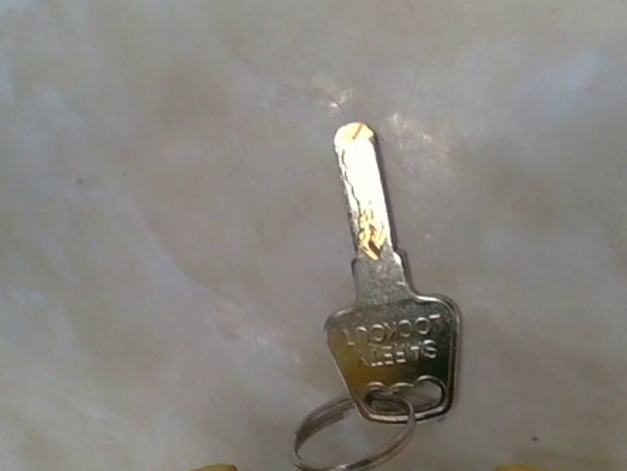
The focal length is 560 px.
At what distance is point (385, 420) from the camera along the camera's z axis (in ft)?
0.33

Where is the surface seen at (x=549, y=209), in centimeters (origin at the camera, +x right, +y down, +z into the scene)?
(3.8, -0.4, 8.7)

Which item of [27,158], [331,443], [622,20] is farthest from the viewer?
[27,158]

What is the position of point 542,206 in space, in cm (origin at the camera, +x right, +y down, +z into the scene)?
(3.7, -0.5, 8.7)

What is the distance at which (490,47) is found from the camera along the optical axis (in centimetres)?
8.9

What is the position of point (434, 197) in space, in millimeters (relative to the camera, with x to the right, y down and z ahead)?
(21, -6, 94)

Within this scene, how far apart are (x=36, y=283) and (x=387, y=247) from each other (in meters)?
0.08

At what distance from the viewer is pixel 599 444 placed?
0.284 ft

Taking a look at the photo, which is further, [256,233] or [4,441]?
[4,441]

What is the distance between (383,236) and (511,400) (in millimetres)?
36

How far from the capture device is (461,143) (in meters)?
0.09

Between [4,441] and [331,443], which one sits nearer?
[331,443]

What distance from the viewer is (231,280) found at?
109 mm

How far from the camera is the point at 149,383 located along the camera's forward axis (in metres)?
0.12

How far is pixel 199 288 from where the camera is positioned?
11.2 cm

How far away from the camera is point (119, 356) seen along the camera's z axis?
121 mm

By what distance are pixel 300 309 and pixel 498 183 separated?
0.139 ft

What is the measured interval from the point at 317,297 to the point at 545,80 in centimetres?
5.3

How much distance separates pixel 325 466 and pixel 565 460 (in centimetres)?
4.4

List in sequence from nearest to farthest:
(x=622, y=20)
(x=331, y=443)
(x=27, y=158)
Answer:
(x=622, y=20)
(x=331, y=443)
(x=27, y=158)

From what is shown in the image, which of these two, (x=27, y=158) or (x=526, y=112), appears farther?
(x=27, y=158)

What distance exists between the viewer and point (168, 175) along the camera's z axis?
112 mm

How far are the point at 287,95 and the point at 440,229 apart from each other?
36 mm
